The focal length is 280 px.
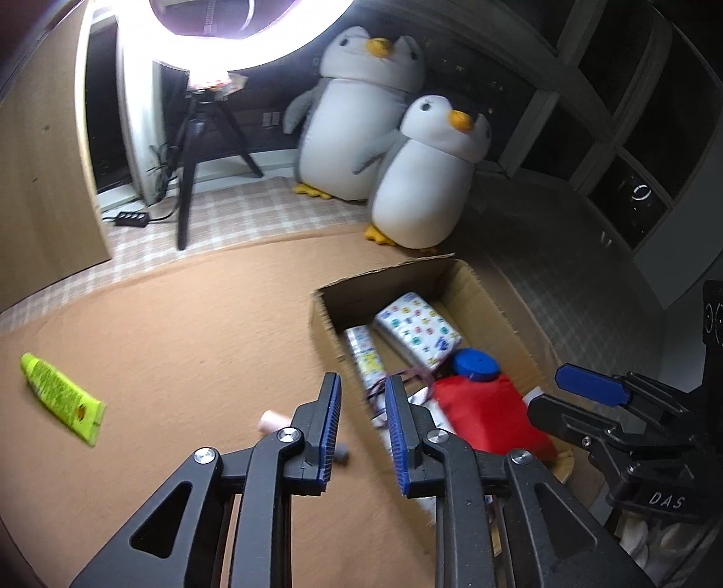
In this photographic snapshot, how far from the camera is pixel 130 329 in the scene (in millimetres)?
216

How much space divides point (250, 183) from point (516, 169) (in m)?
0.759

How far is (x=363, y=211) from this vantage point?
404 millimetres

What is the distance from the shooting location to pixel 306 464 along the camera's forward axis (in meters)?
0.068

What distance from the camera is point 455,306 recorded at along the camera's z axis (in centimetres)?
30.3

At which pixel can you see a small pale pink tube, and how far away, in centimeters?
[274, 421], 19.7 centimeters

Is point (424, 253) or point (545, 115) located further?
point (545, 115)

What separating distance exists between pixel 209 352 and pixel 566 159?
1.423 m

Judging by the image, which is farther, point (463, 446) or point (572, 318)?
point (572, 318)

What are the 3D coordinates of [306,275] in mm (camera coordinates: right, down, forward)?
(-64, -36, 308)

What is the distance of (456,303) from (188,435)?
0.299m

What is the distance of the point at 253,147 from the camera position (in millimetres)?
401

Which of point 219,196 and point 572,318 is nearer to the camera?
point 219,196

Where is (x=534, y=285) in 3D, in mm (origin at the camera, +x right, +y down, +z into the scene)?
(293, -38, 416)

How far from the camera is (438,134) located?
0.242 m

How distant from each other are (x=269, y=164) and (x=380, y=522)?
20.01 inches

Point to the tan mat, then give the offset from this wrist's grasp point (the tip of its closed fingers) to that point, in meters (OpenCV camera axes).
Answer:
[181, 326], offset (-0.182, -0.016, 0.106)

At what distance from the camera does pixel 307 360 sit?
0.252 metres

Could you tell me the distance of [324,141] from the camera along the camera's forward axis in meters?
0.327

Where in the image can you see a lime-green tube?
[61,396]
